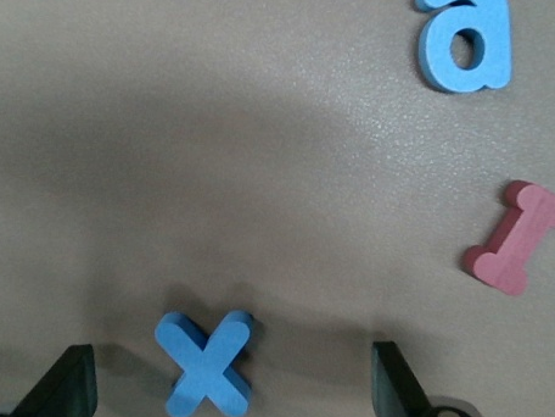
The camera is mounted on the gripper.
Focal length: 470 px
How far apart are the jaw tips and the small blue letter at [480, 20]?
13.0 cm from the fingertips.

